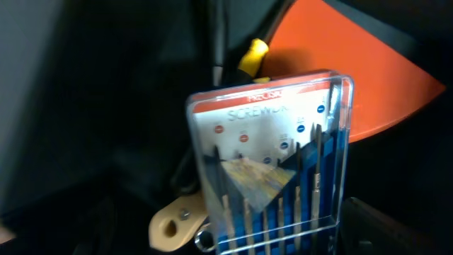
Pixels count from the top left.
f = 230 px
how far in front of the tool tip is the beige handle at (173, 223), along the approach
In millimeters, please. approximately 26 millimeters
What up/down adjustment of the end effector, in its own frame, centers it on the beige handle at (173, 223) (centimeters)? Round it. 4 centimeters down
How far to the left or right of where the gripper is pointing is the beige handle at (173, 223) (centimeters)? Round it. 3 centimeters left
